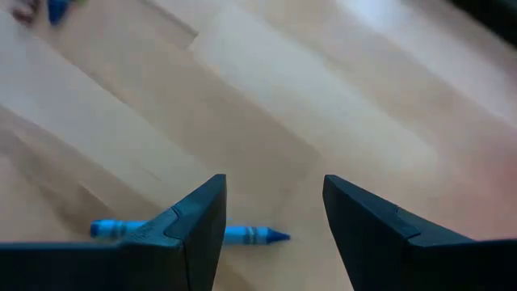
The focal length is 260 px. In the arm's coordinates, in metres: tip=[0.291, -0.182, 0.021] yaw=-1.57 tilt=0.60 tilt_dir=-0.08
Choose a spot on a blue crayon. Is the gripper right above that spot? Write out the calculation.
Blue crayon: pixel (245, 235)
Where the gripper would land: (273, 194)
Error right in the image ~ -0.015 m
Error up in the image ~ -0.021 m
Image right, in the arm's axes = (cos(yaw), sin(yaw)) = (cos(-1.57), sin(-1.57)) = (0.001, -1.000)
Image up, in the arm's axes = (-sin(yaw), cos(yaw)) = (1.000, 0.001)
Move = error right * image right + error up * image up = -0.015 * (0.001, -1.000) + (-0.021) * (1.000, 0.001) = (-0.021, 0.015) m
Goal = tip + move = (0.291, -0.182) + (-0.021, 0.015) = (0.270, -0.167) m
Length of the move = sqrt((-0.021)**2 + 0.015**2) = 0.026 m
Lined up (within 0.02 m)? 0.026 >= 0.02, so no
